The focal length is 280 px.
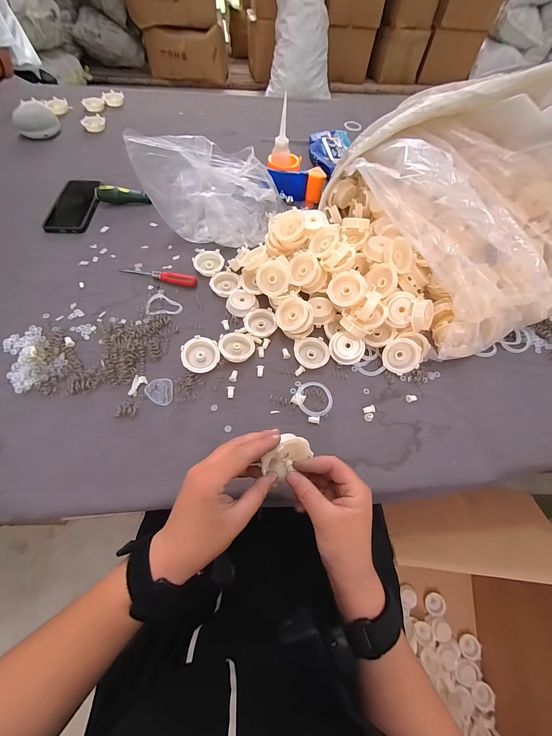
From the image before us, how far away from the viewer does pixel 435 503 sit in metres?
0.63

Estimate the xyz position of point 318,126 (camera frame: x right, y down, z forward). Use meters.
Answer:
(0.132, -0.742, 0.849)

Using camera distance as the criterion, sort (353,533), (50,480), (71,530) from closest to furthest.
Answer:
(353,533), (50,480), (71,530)

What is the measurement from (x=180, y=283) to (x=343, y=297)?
0.920 feet

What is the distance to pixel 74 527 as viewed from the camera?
3.068 feet

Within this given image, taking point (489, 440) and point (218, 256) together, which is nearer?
point (489, 440)

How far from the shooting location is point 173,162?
18.61 inches

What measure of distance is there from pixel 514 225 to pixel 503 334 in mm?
161

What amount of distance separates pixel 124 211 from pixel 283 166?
1.206ft

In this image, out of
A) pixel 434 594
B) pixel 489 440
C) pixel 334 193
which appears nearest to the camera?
pixel 489 440

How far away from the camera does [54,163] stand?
677 mm

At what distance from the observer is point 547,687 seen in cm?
61.7

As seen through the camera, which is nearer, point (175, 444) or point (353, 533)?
point (353, 533)

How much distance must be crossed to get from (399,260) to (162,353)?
0.40 m

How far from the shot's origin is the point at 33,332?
444mm

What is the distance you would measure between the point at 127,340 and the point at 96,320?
0.08 meters

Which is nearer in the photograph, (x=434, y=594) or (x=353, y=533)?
(x=353, y=533)

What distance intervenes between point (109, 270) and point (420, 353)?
0.56 metres

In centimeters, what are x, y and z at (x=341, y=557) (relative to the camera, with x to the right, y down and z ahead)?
(5.7, 16.3, 24.8)

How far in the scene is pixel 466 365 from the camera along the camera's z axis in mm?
444

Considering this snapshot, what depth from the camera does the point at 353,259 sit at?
428 millimetres

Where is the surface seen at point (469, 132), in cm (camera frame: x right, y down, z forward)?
(31.6, -38.5, 44.9)

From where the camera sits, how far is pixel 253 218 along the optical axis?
0.55 m
